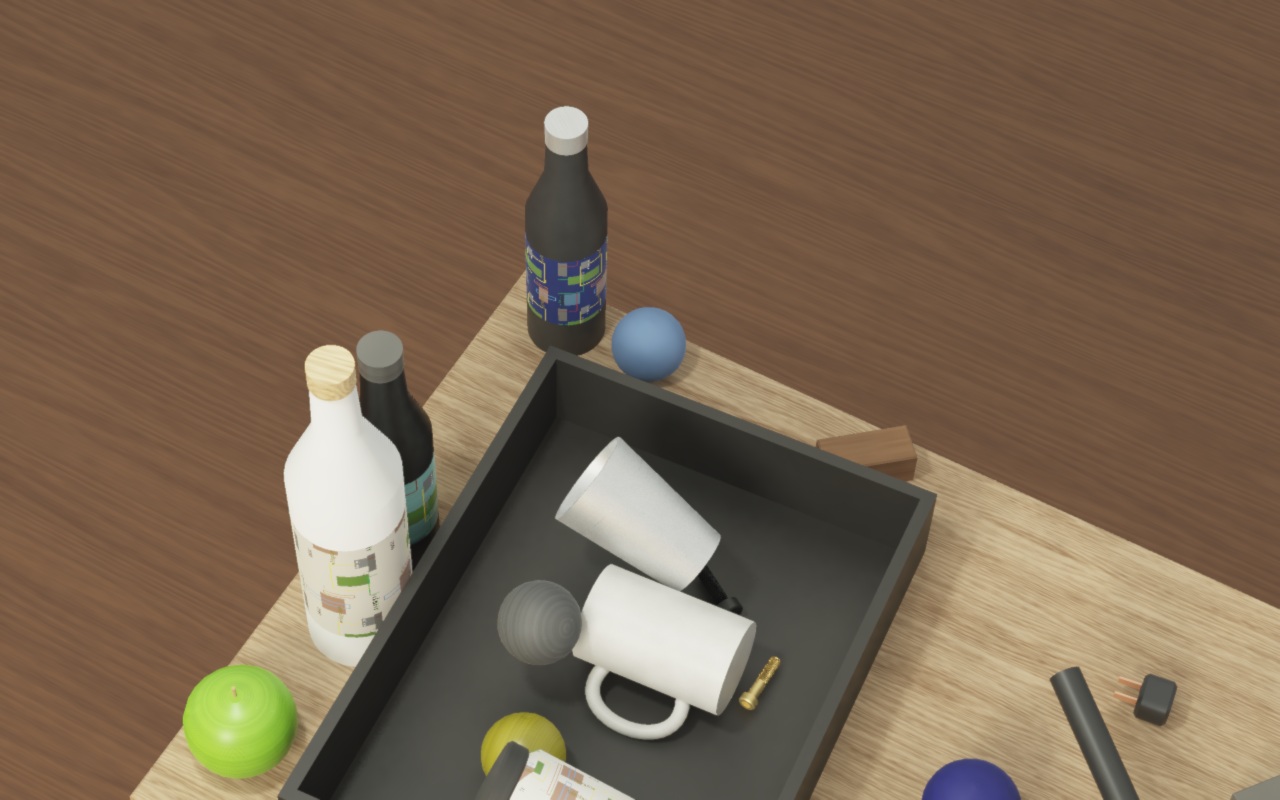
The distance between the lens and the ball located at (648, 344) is 1.9m.
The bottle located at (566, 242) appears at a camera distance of 1.8m.
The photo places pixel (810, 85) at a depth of 3.4m.
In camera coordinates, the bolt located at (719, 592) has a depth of 1.8m.
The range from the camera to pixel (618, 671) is 1.7m.
